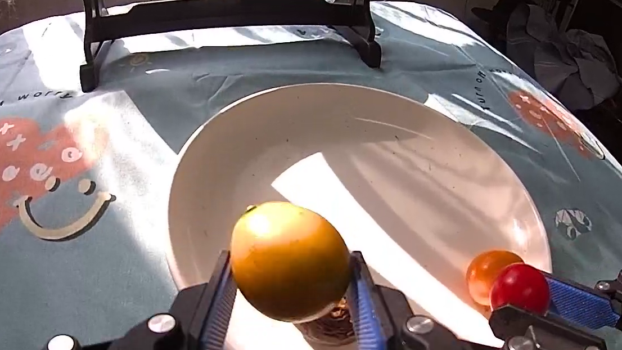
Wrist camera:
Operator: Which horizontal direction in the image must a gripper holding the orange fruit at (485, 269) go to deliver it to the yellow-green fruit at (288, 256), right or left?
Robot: Left.
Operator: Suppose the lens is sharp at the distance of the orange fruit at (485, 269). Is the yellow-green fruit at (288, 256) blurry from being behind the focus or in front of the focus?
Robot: In front of the focus.
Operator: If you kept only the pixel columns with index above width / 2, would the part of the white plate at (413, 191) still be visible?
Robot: Yes.
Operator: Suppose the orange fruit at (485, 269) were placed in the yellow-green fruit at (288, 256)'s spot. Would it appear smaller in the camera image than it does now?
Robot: No.
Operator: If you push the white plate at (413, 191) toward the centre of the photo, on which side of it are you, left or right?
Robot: Right.
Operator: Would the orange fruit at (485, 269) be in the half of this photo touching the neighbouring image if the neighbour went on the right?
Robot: Yes.
